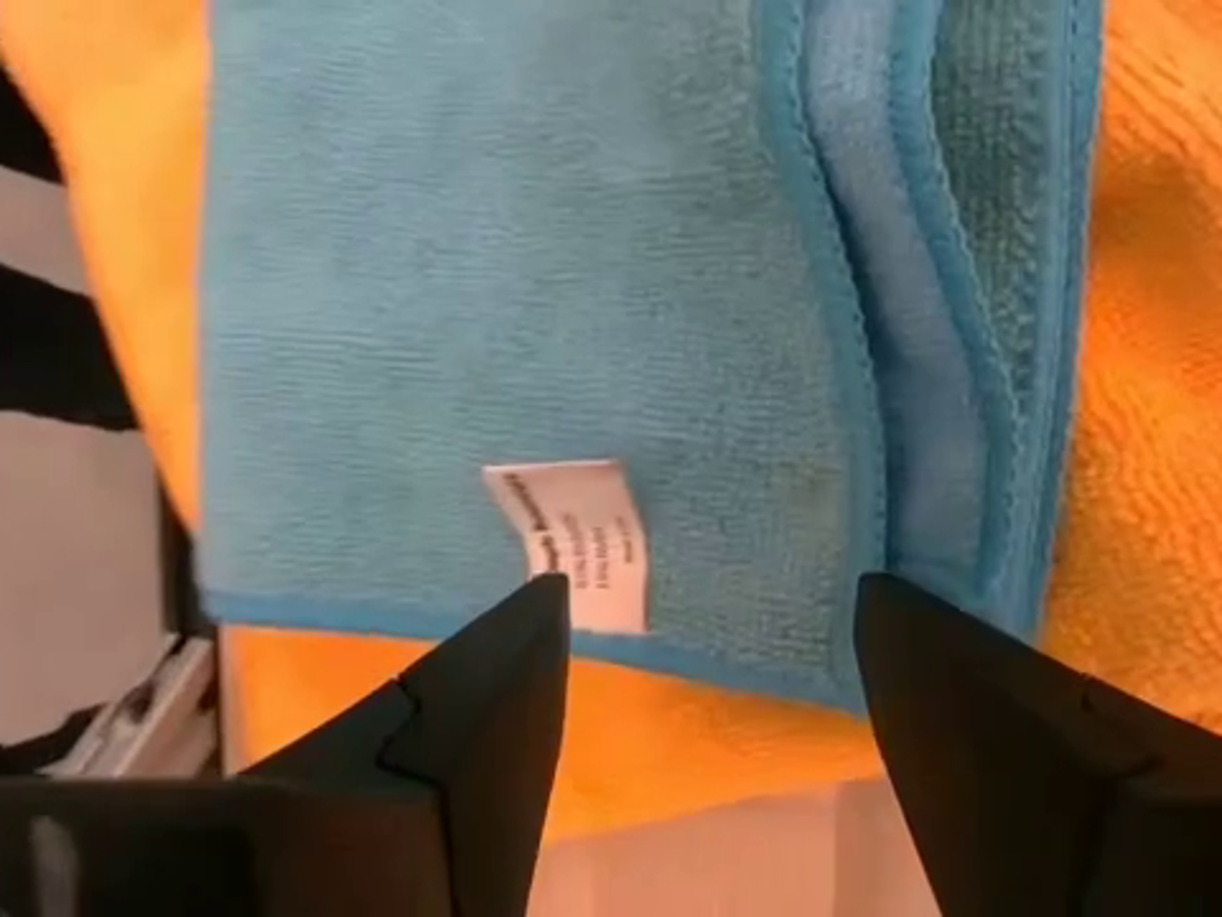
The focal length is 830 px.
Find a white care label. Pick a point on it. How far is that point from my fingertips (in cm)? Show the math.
Where the fingertips would meet: pixel (724, 603), depth ≈ 10.9 cm
White care label: pixel (566, 541), depth ≈ 13.4 cm
Forward = object depth - fingertip depth = 13.4 - 10.9 = 2.5 cm
Right of the fingertips ≈ -2.3 cm
Down from the fingertips ≈ -0.6 cm
Straight-line distance = √(forward² + right² + down²) = √(2.5² + (-2.3)² + (-0.6)²) = 3.4 cm
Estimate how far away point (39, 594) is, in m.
1.565
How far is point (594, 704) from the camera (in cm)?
14.2
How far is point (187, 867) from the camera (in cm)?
3.6
